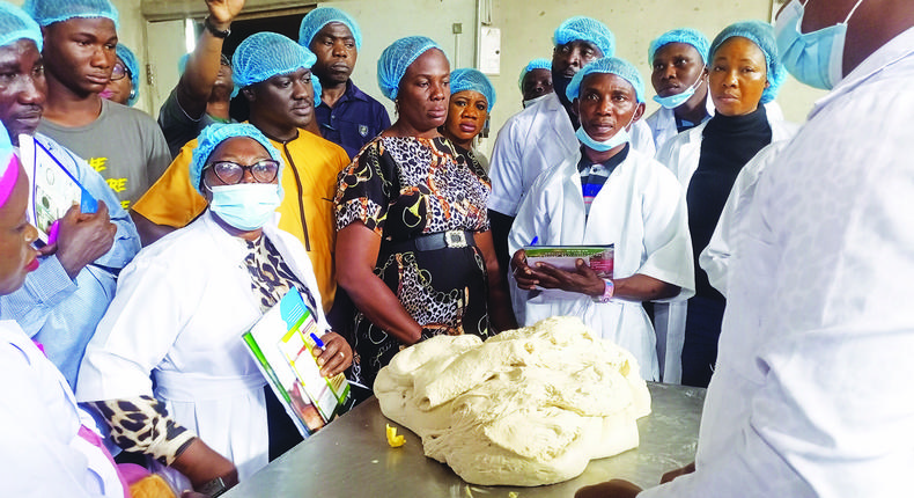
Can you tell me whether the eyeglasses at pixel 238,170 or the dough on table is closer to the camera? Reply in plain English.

The dough on table is nearer the lens.

